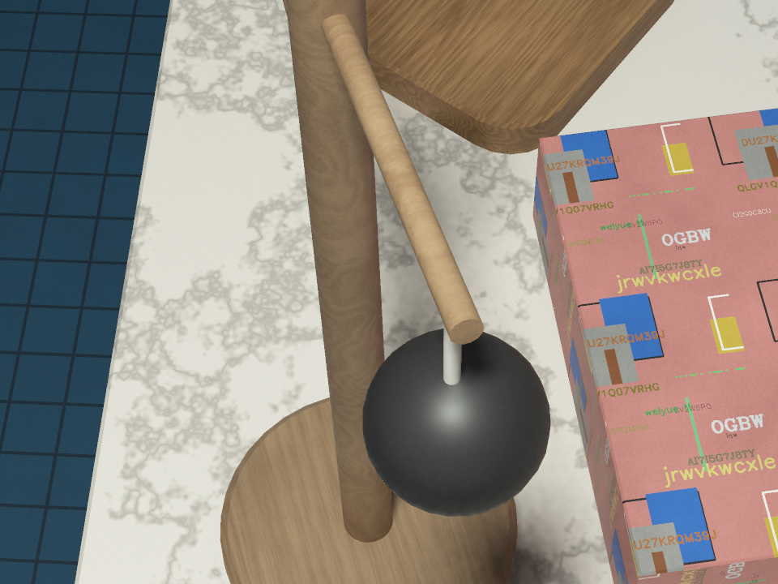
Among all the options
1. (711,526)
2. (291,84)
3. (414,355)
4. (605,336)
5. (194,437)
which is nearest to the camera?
(414,355)

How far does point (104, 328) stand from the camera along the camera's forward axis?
142.5 centimetres

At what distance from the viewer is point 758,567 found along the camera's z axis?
0.57 m

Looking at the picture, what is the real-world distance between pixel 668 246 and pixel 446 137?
0.435ft

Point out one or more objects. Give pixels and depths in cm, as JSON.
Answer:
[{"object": "ball", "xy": [456, 425], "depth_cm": 34.6}]

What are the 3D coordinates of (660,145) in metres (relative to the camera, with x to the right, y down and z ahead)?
(0.104, -0.056, 0.658)

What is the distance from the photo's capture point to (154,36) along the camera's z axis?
5.211 ft

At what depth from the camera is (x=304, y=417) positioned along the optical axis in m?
0.65

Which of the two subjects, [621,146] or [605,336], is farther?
[621,146]

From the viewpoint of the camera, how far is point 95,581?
0.63 meters

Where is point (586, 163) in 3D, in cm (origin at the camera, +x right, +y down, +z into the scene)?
(7.5, -4.9, 65.4)

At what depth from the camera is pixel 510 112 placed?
0.73 meters

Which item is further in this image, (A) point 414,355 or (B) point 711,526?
(B) point 711,526

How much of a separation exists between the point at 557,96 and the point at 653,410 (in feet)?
0.61

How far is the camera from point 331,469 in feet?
2.08

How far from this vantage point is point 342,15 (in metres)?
0.38

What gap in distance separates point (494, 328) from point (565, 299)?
4.1 cm

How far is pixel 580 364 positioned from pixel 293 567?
0.418 feet
